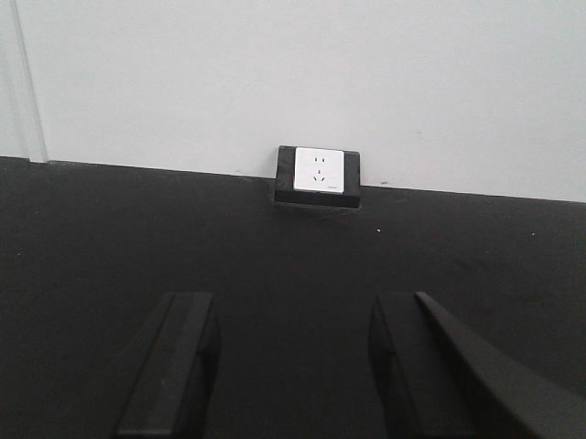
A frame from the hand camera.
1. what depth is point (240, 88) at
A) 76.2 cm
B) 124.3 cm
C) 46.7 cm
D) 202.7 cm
A
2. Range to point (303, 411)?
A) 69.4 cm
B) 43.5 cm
B
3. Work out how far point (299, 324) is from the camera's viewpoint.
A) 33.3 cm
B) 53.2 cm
B
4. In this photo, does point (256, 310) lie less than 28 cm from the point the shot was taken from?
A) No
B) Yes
A
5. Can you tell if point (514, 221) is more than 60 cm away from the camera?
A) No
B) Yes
B
